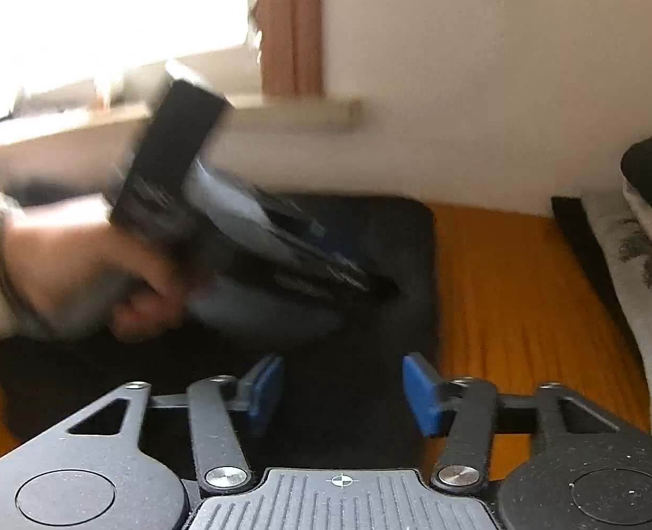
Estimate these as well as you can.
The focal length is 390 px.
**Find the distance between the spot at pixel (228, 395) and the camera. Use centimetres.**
9.5

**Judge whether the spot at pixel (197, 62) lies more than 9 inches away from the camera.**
yep

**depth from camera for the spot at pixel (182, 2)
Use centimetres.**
55.5

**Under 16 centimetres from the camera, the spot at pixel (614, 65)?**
nope

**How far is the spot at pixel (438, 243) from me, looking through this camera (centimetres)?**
33.6

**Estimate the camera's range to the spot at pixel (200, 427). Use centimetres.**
7.6

